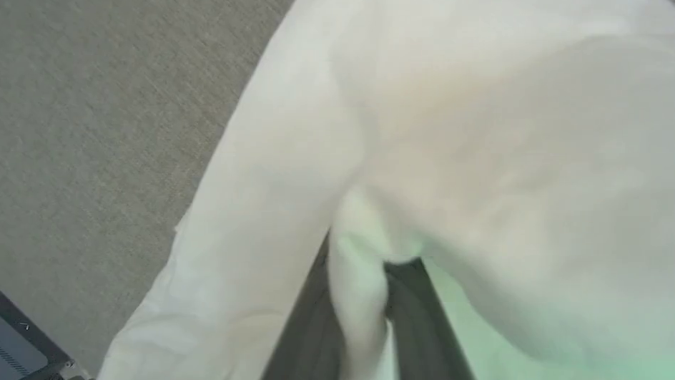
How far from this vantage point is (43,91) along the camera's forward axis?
13.7 centimetres

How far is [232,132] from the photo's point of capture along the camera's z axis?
129 millimetres

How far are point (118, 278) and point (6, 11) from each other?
115 mm

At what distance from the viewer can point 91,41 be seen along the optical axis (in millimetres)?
131

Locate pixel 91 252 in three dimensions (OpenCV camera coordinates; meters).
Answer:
(-0.098, 0.025, 0.144)

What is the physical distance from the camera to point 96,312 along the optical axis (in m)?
0.149

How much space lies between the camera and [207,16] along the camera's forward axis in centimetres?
12.5

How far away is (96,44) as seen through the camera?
131 mm

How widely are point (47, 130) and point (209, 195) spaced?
71 millimetres

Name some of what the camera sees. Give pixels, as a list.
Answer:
- garment (503, 139)

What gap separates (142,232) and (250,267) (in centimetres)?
4.4

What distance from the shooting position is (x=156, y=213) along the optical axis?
13.6 centimetres

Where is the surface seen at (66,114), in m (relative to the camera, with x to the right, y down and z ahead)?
(-0.105, -0.029, 0.137)

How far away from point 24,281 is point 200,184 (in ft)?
0.315

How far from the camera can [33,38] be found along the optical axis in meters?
0.135

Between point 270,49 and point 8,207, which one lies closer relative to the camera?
point 270,49
